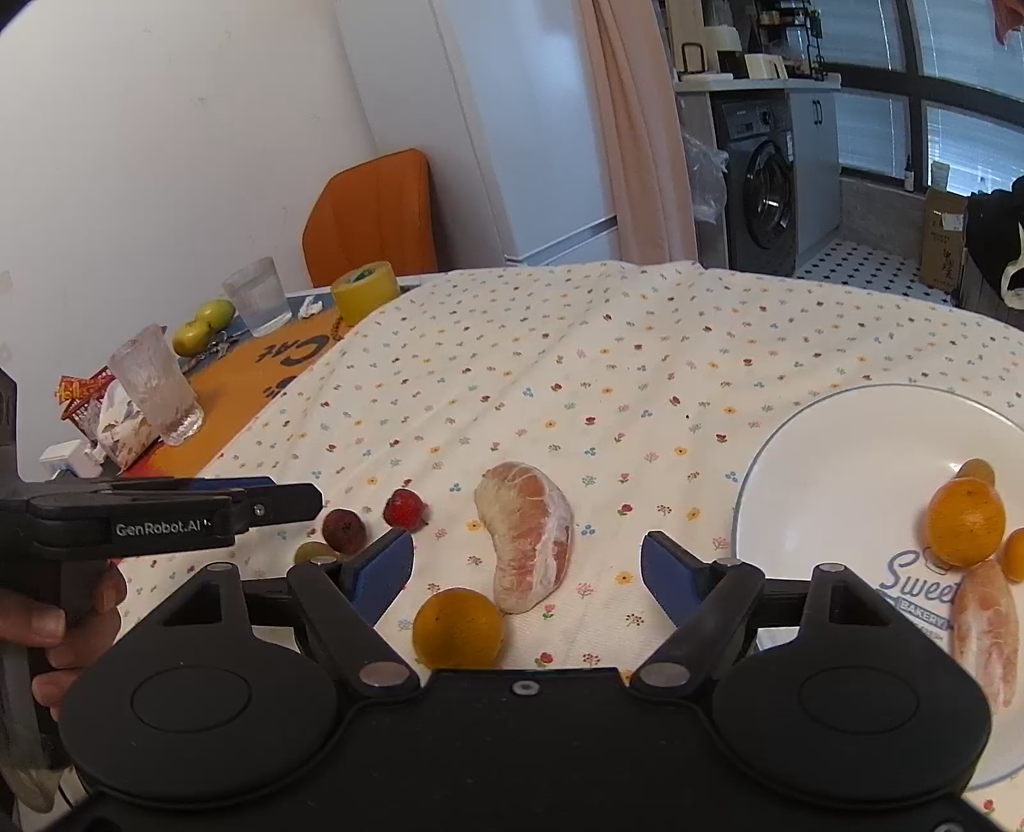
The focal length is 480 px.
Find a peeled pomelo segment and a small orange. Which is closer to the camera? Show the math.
Peeled pomelo segment: at (524, 512), depth ≈ 23.3 cm
Small orange: at (456, 628), depth ≈ 18.0 cm
Compare the depths: 18.0 < 23.3
Closer to the camera: small orange
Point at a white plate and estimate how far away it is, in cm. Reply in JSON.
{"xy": [844, 480], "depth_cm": 19.9}
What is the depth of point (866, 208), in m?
1.859
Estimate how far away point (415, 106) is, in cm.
91.1
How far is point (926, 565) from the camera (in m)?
0.157
